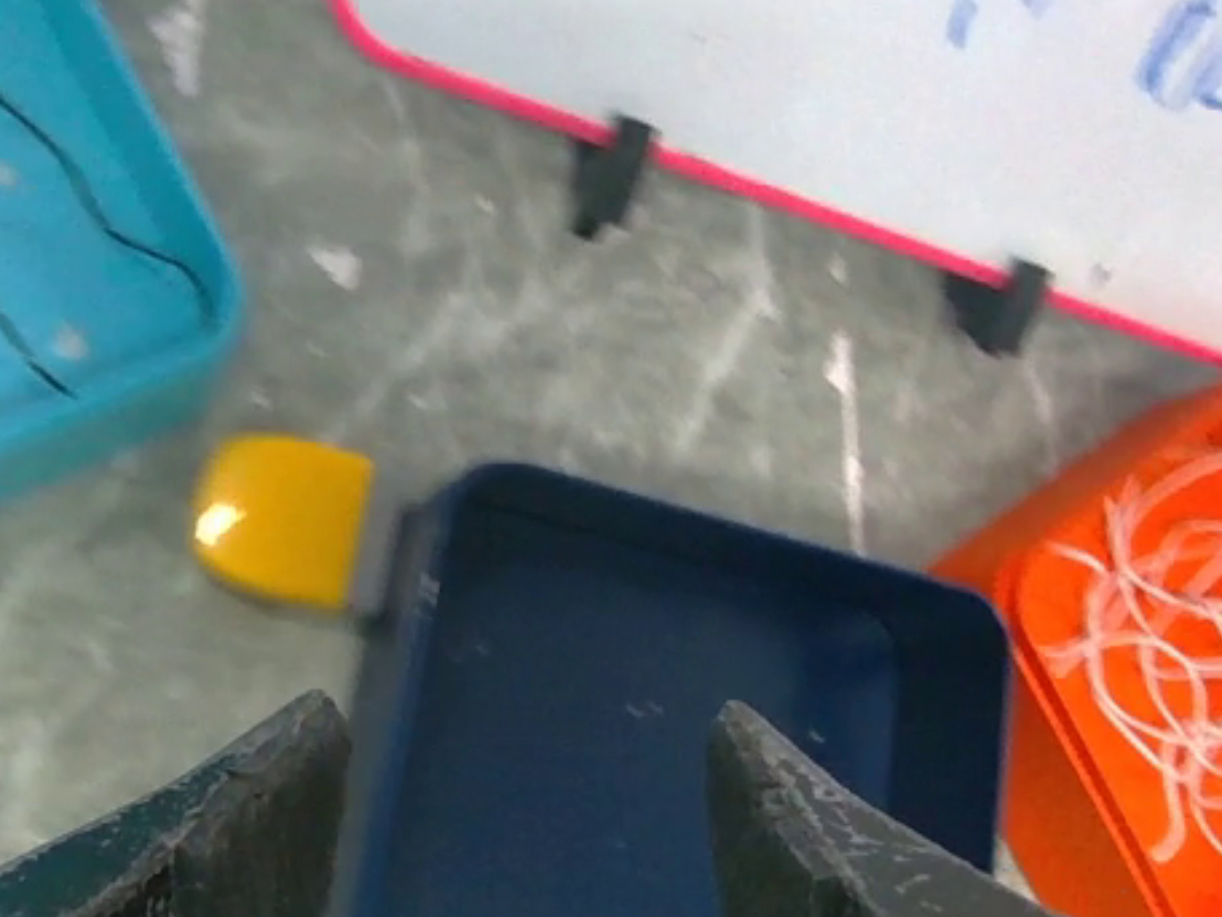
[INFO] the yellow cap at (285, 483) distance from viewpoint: 31 cm
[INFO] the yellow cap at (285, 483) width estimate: 4 cm
